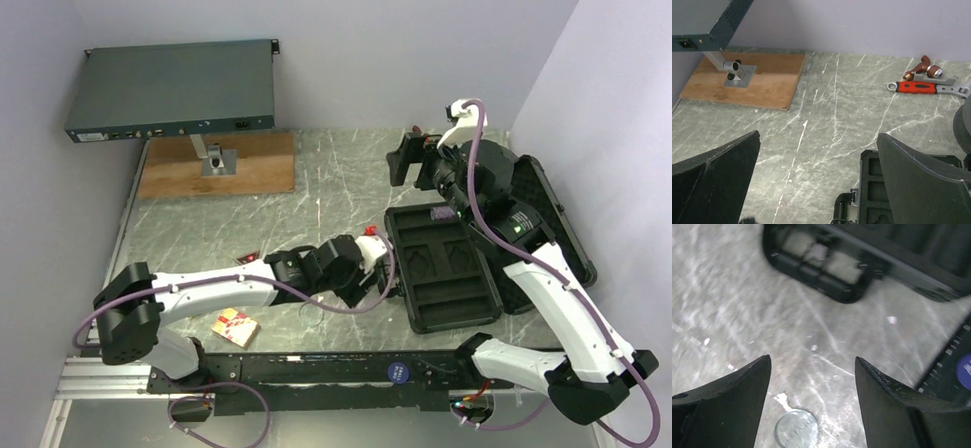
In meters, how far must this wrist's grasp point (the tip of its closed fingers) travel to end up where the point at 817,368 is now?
0.12

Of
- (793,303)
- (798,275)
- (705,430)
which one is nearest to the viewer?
(705,430)

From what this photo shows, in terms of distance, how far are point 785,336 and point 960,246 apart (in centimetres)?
23.0

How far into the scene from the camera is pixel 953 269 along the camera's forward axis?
0.23 metres

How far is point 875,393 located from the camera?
0.307ft

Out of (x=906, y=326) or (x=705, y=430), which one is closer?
(x=705, y=430)

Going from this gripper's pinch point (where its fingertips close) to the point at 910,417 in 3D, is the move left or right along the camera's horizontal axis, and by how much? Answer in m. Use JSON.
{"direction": "right", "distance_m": 0.032}

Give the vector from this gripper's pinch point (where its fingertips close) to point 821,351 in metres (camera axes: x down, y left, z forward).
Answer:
(0.001, -0.007, 0.113)

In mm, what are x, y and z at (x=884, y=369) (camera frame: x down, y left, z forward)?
(43, -82, 262)

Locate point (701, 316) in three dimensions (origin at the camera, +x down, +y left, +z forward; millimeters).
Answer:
(-25, 159, 263)

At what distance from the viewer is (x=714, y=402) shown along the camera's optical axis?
7.0 centimetres

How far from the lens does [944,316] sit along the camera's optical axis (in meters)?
0.26

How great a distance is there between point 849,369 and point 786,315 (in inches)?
4.25

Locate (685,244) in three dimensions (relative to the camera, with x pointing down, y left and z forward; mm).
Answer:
(-120, 178, 261)

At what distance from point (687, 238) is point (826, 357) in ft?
0.79

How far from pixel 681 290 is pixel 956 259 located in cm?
34.1

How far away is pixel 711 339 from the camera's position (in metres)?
0.26

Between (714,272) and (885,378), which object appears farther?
(714,272)

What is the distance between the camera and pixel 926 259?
205 mm

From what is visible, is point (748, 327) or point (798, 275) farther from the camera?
point (748, 327)

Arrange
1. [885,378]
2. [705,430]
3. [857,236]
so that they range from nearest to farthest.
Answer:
[705,430]
[885,378]
[857,236]

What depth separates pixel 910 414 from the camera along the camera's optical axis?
5.7 cm

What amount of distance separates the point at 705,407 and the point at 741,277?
9.03 inches

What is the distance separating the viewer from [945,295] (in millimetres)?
218

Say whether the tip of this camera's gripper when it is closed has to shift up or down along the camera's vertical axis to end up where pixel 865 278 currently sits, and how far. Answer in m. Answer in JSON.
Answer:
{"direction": "up", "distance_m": 0.082}

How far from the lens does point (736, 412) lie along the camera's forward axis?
0.291 feet
